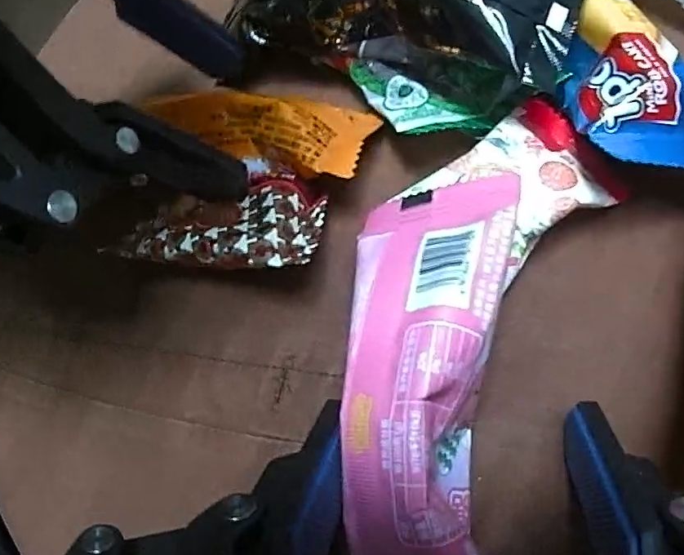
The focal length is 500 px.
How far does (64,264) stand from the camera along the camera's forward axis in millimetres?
165

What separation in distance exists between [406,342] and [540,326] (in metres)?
0.042

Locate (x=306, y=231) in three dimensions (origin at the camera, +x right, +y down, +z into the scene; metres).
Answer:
(-0.010, -0.012, 0.135)

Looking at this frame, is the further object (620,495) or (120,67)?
(120,67)

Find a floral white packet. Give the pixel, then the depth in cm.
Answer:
(540, 186), 12.3 cm

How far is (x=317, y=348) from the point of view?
0.129m

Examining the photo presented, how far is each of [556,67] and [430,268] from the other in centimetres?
7.0

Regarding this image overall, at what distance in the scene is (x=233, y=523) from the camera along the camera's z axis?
0.226 ft

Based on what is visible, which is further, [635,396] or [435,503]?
[635,396]

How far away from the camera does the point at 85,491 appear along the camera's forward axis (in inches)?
5.04

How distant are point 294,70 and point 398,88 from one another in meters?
0.048

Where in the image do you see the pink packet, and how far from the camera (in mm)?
(425, 374), 93 mm

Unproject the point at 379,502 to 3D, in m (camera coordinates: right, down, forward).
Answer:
(0.005, 0.042, 0.087)

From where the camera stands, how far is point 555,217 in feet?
0.400

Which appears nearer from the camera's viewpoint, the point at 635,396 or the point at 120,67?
the point at 635,396

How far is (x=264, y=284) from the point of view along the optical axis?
14.1 cm

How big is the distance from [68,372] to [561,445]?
15.0 centimetres

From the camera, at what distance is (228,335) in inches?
5.37

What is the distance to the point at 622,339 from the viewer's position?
11.1 centimetres
